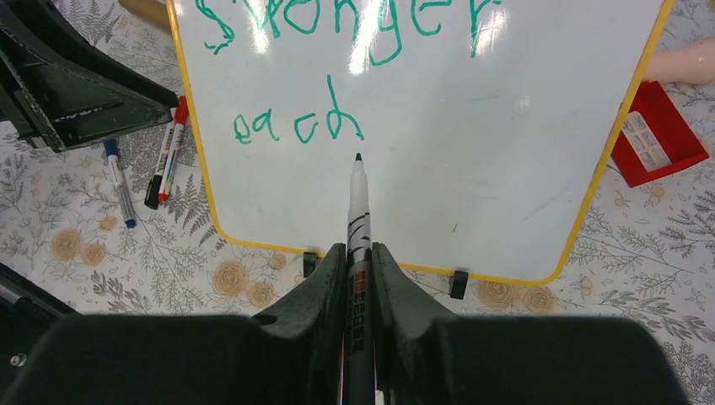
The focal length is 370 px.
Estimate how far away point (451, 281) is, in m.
0.38
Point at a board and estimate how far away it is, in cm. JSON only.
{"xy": [470, 90], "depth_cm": 26.8}
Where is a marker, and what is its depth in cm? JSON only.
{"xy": [132, 224], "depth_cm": 43.2}
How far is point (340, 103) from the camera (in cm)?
29.5
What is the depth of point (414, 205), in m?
0.33
